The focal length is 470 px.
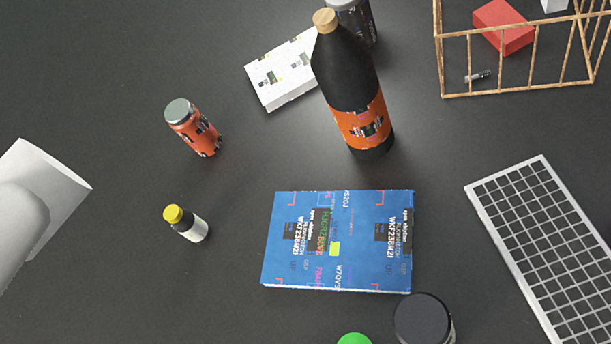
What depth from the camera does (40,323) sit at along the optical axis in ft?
2.985

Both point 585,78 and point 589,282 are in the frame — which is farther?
point 585,78

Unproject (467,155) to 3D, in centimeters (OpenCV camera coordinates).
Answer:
(27.4, -2.8, 78.9)

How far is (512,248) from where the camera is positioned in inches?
26.95

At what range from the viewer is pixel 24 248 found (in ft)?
1.503

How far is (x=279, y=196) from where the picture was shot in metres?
0.845

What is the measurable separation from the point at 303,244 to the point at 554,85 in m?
0.503

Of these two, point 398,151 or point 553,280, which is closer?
point 553,280

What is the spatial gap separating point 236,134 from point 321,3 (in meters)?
0.372

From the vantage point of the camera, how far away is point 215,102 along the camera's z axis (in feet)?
3.393

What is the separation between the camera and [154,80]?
3.721ft

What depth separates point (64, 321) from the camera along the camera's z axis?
0.894 m

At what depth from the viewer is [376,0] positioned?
3.356ft

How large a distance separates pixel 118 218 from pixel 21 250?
533 mm

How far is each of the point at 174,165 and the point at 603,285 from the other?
0.783m

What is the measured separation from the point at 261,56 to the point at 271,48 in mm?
52

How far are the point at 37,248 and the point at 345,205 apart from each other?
45.7 cm

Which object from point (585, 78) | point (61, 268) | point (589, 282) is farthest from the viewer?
point (61, 268)

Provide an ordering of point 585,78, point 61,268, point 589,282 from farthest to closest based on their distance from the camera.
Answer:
point 61,268
point 585,78
point 589,282

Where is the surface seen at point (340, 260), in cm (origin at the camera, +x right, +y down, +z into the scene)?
(5.7, 14.2, 75.3)

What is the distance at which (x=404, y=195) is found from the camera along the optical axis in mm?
769

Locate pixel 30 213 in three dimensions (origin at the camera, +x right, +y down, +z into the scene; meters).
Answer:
(-0.283, 0.043, 0.481)
